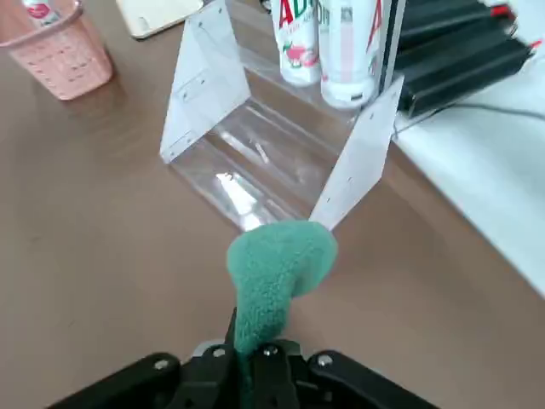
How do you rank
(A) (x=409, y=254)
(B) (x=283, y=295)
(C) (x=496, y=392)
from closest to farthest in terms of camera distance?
1. (B) (x=283, y=295)
2. (C) (x=496, y=392)
3. (A) (x=409, y=254)

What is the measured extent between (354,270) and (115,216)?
45.3 cm

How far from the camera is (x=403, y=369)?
430mm

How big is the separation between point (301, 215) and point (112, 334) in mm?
356

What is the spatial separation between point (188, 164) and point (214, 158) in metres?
0.053

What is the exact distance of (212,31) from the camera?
559 mm

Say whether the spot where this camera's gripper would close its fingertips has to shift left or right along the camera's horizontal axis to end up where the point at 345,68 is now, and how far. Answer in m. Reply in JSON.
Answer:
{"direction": "right", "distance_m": 0.087}

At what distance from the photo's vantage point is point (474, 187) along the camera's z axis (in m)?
0.542

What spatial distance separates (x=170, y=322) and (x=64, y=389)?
0.178 metres

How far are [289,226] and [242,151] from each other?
505mm

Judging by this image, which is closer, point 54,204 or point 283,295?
point 283,295

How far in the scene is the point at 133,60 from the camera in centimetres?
88.2

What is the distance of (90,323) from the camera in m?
0.530

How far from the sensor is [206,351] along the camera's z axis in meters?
0.109

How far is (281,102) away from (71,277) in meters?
0.526

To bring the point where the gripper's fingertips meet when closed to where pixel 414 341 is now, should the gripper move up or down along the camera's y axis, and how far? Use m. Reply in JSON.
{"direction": "down", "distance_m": 0.129}

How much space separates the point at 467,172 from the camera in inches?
21.99

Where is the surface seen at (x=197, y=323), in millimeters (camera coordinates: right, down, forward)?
(-117, 180, 503)

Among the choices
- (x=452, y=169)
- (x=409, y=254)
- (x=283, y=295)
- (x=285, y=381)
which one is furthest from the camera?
(x=452, y=169)

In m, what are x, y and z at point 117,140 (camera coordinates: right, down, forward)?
(-0.349, -0.148, 0.736)

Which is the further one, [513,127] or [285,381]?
[513,127]

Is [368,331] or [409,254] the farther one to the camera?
[409,254]

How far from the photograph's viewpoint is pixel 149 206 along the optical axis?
2.062 ft

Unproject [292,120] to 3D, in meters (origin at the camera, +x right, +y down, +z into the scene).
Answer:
(0.039, -0.174, 0.674)

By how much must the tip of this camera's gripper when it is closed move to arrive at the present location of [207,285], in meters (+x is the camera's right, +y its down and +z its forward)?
(-0.098, 0.073, 0.376)

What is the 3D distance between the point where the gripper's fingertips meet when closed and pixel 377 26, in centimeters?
31.9

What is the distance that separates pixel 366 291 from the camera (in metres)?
0.487
